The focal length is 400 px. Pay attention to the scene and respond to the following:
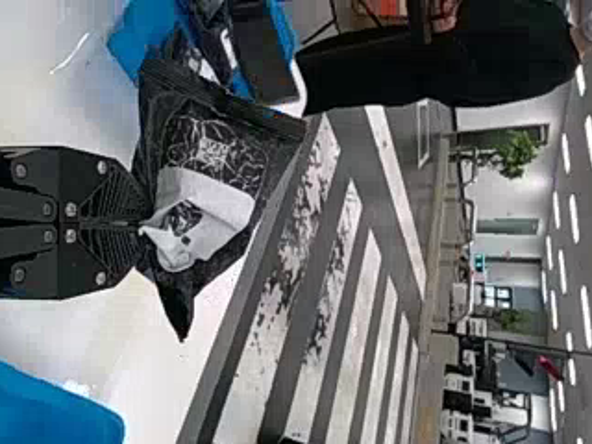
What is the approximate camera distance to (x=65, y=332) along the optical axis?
396mm

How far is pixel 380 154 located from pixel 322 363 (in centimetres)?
239.7

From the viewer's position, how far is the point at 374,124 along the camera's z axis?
4204 mm

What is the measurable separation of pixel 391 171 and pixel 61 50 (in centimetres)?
466.5

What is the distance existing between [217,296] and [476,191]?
978.6 centimetres

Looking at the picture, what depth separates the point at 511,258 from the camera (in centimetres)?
971.2

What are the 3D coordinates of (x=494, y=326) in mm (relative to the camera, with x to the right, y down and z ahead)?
(4613, 2436, 9553)

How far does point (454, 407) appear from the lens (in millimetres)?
8332

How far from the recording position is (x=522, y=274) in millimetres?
9513

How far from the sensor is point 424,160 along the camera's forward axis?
7.054 meters

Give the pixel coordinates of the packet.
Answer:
[215,152]

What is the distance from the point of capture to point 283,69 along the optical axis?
64.4cm

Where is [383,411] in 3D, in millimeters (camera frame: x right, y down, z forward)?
(955, 2077, 4439)

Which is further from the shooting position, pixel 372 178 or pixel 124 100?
pixel 372 178

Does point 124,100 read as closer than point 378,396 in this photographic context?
Yes

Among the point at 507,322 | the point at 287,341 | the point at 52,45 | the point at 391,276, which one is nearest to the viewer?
the point at 52,45

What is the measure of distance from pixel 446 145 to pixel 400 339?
5.183 metres

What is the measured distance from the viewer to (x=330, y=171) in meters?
3.104
